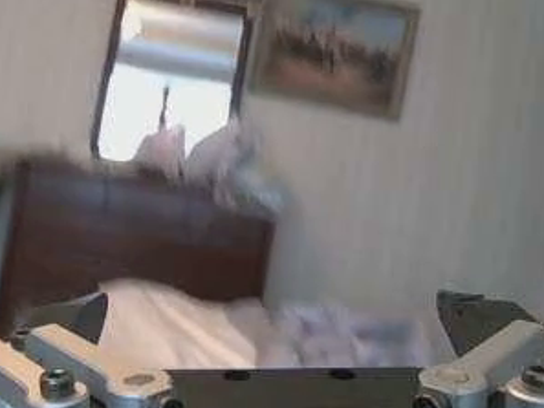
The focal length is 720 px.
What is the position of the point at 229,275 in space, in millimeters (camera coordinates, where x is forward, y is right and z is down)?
(3245, -188, 311)

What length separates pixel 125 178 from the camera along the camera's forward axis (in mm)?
3170

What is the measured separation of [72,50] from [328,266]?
1.722m

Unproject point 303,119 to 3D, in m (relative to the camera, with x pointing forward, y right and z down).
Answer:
(3.746, 0.161, -0.443)

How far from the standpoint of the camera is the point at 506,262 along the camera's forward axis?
12.805 feet

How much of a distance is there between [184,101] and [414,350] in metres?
2.511

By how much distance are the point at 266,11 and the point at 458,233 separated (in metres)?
1.538

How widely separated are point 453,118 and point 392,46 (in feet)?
1.625

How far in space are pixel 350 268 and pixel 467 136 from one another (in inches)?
36.77

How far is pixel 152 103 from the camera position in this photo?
3602 mm

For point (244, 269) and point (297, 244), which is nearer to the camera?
point (244, 269)

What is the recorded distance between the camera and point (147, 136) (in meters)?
3.345

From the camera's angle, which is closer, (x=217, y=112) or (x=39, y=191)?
(x=39, y=191)

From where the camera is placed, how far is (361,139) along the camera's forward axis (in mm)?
3788

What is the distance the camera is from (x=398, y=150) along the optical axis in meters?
3.814

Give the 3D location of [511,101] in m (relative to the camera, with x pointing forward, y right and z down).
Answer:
(3.876, 1.278, -0.553)

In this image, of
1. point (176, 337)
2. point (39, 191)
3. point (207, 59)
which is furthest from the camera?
point (207, 59)

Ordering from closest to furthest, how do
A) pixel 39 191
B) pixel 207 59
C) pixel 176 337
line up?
pixel 176 337 → pixel 39 191 → pixel 207 59

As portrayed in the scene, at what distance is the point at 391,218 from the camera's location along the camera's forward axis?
382.3 centimetres

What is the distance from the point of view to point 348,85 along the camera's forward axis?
3.762m

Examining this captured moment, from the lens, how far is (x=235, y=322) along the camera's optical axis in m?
1.605

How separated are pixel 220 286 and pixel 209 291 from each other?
5.4cm
